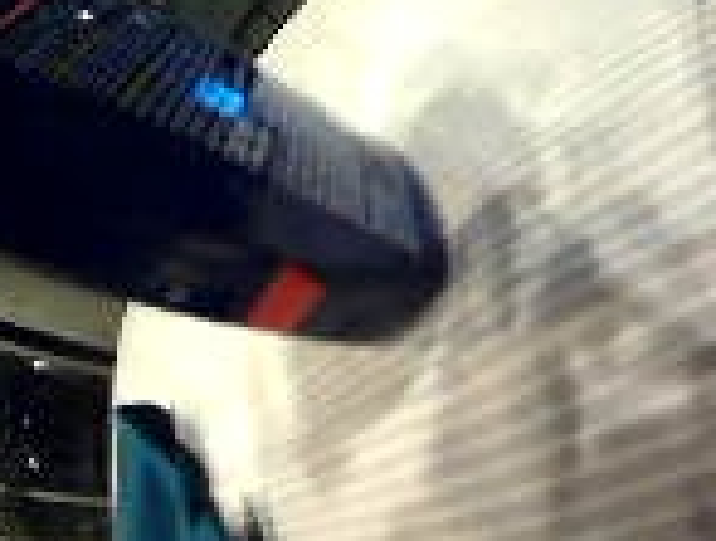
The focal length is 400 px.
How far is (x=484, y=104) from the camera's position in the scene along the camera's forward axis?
0.122 m

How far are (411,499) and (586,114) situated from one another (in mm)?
116

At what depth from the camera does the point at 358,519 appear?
10.7cm

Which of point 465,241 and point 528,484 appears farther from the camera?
point 465,241

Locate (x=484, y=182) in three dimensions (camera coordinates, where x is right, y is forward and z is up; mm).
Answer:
(36, 112, 26)

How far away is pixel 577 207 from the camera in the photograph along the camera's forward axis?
0.086m

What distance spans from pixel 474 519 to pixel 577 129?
0.105m

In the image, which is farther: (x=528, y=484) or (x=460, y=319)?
(x=460, y=319)

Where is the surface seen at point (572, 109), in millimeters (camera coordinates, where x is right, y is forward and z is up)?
(58, 96, 47)

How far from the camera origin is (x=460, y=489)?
0.279 ft

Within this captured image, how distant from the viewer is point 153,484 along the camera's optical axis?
20.5 centimetres

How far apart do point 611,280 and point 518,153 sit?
4.9 cm

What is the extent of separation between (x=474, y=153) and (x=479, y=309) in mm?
51

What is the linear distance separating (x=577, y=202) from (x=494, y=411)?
5.5 cm

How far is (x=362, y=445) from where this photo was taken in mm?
115

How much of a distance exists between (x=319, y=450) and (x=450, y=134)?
0.118 m

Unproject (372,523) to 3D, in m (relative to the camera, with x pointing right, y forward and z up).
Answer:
(0.000, 0.102, -0.074)

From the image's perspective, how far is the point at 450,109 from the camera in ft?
0.442

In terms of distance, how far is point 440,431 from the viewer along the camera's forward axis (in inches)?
3.76

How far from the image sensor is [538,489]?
0.070 metres
